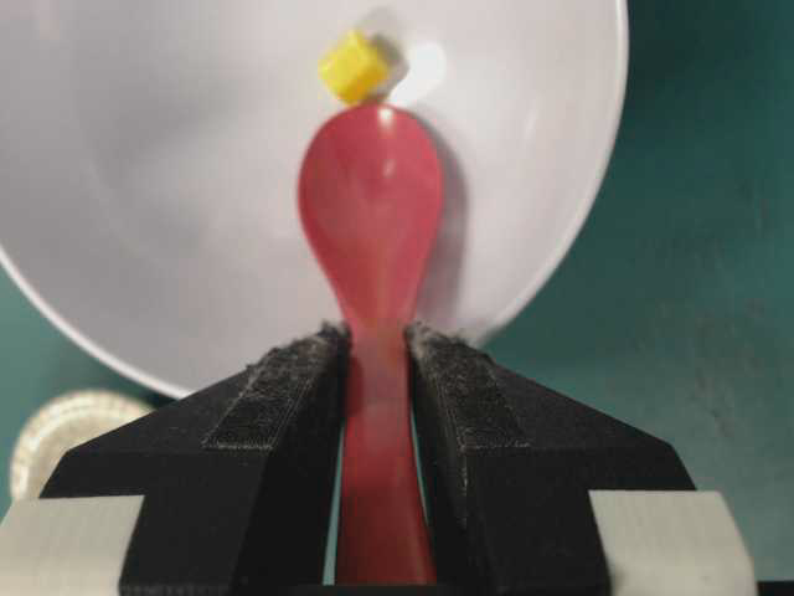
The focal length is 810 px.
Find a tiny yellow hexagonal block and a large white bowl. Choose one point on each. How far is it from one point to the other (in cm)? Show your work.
Tiny yellow hexagonal block: at (354, 65), depth ~ 20.9 cm
Large white bowl: at (149, 188), depth ~ 21.8 cm
Gap across the image ~ 6.3 cm
Depth gap = 21.8 - 20.9 = 0.9 cm
Distance = sqrt(gap across the image**2 + depth gap**2) = sqrt(6.3**2 + 0.9**2) = 6.4 cm
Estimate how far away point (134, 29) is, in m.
0.22
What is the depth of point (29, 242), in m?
0.19
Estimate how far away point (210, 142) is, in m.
0.22
